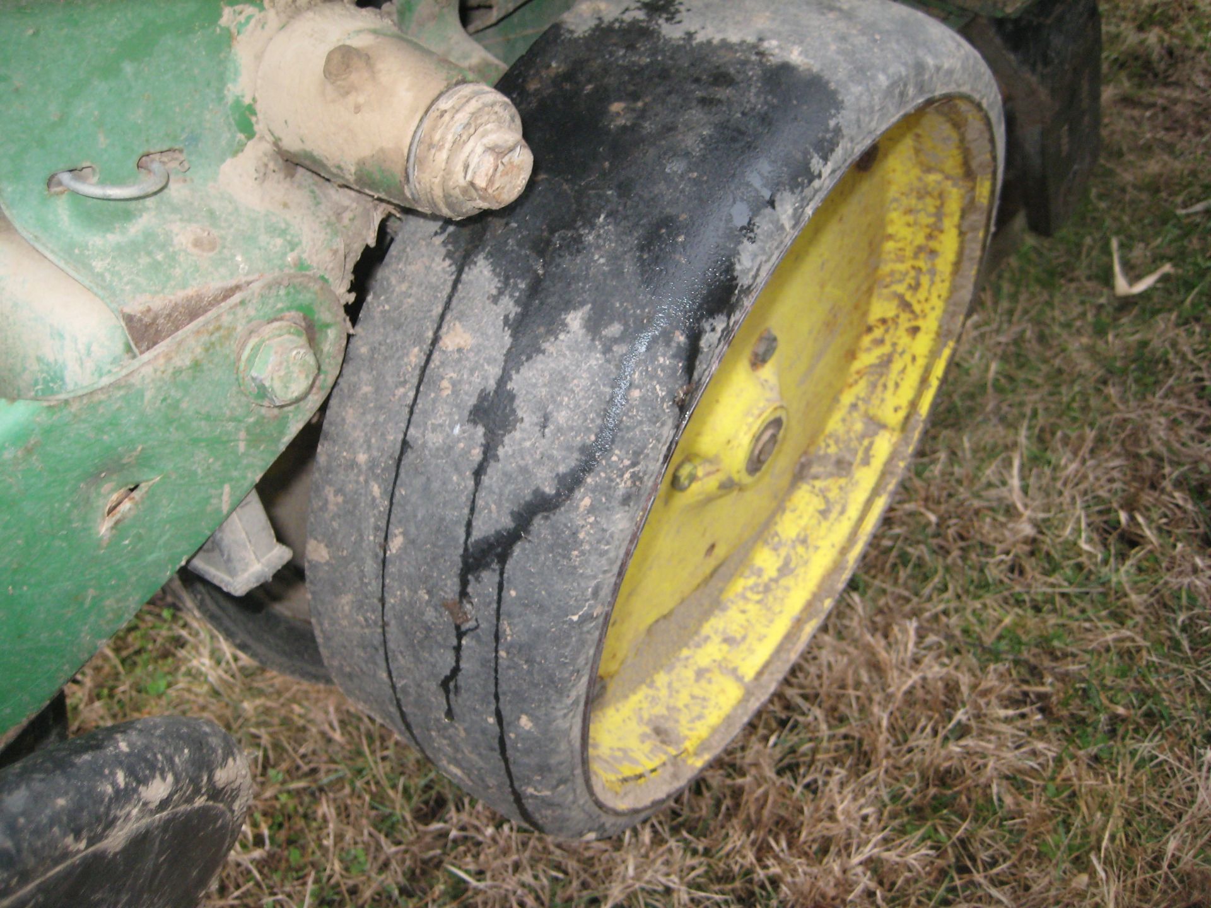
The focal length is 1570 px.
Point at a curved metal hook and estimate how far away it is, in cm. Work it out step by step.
Position in the image: (119, 192)
Edges: (52, 180), (167, 181)
Size in the image = √((167 − 52)² + (181 − 180)²) = 115 px
Actual size ≈ 3.8 cm
Depth = focal length × actual size / size in the image = 1570 × 3.8 / 115 = 51.9 cm
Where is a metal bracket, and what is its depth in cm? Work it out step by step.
Position in the image: (241, 550)
Edges: (213, 582), (268, 514)
Size in the image = √((268 − 213)² + (582 − 514)²) = 87 px
Actual size ≈ 3.4 cm
Depth = focal length × actual size / size in the image = 1570 × 3.4 / 87 = 61.4 cm
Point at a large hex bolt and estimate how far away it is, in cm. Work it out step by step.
Position in the image: (469, 152)
Edges: (446, 215), (493, 89)
Size in the image = √((493 − 446)² + (215 − 89)²) = 134 px
Actual size ≈ 4.5 cm
Depth = focal length × actual size / size in the image = 1570 × 4.5 / 134 = 52.7 cm
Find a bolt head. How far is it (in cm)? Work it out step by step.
Position in the image: (279, 364)
Edges: (269, 406), (288, 322)
Size in the image = √((288 − 269)² + (406 − 322)²) = 86 px
Actual size ≈ 3.0 cm
Depth = focal length × actual size / size in the image = 1570 × 3.0 / 86 = 54.8 cm
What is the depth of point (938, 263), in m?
0.820
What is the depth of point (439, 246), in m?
0.581
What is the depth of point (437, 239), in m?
0.582
